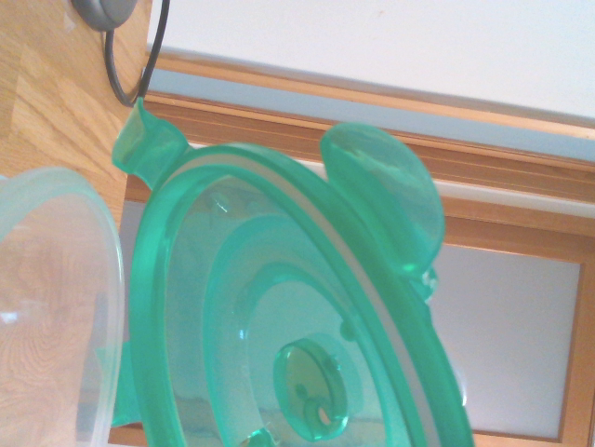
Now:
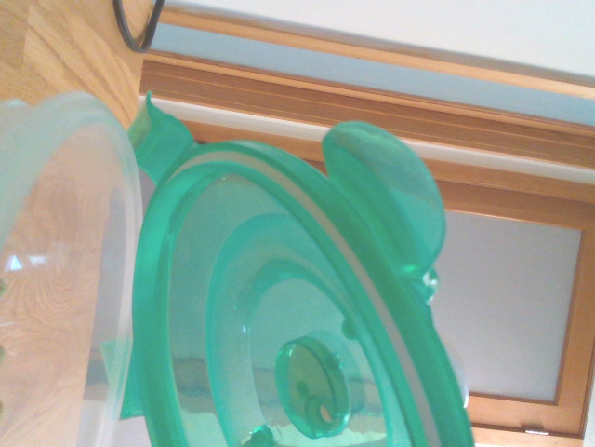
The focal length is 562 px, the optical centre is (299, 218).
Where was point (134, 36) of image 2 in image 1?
[126, 92]
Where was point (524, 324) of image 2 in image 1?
[526, 360]
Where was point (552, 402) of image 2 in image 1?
[556, 439]
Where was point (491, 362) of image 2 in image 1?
[494, 399]
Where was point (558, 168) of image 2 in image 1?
[555, 202]
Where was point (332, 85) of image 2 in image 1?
[328, 123]
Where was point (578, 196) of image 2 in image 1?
[576, 229]
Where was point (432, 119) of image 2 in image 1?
[428, 155]
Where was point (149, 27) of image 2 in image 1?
[142, 81]
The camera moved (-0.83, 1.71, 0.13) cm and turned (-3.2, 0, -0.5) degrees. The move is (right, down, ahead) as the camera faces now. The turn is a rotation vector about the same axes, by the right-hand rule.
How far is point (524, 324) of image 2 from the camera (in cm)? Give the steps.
In image 1: (526, 360)
Lens distortion: small
With the camera's turn undone = (526, 360) rotated by (3.2, 0, 0.5) degrees = (522, 329)
Shift in y = 329 - 324 = 5 px, too small to triangulate
Depth by eye ≈ 217.1 cm
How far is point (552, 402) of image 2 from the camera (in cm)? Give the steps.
In image 1: (556, 439)
Lens distortion: small
With the camera's turn undone = (556, 439) rotated by (3.2, 0, 0.5) degrees = (549, 406)
Shift in y = 406 - 402 = 4 px, too small to triangulate
Depth by eye ≈ 217.7 cm
